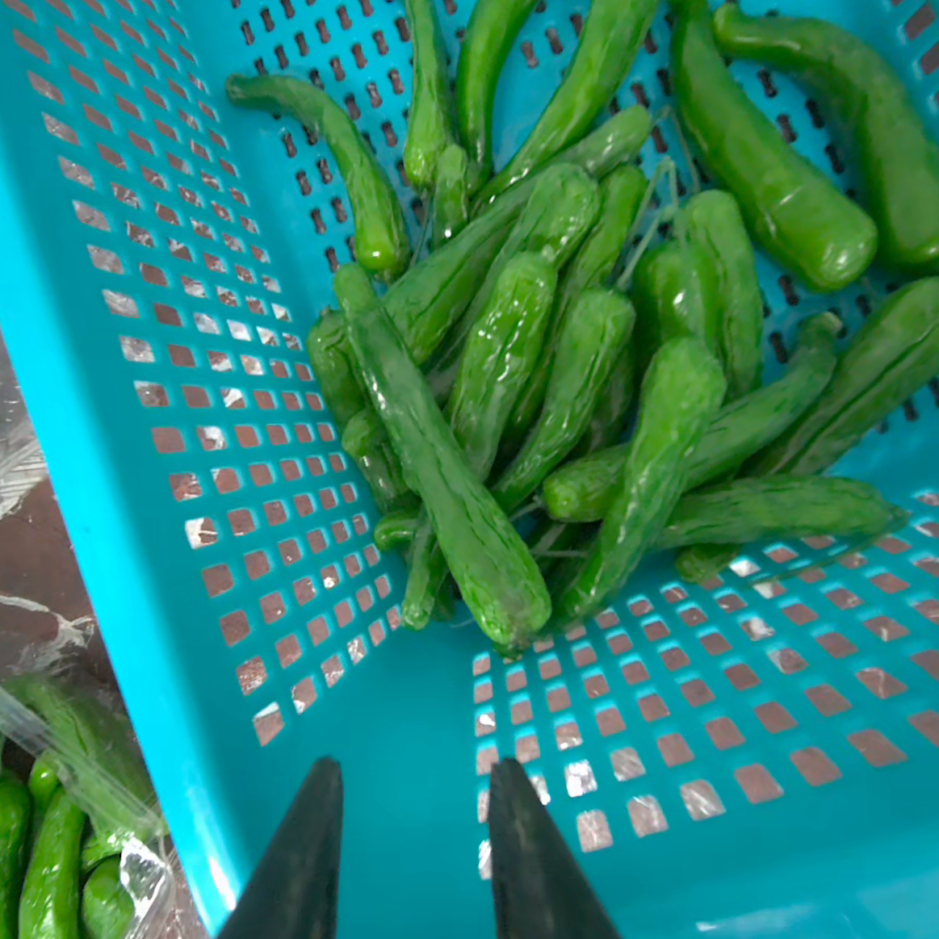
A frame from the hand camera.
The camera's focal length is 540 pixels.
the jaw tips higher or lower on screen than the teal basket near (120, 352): Lower.
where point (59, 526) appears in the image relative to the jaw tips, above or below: Above.
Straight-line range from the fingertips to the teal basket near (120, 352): 0.105 metres.
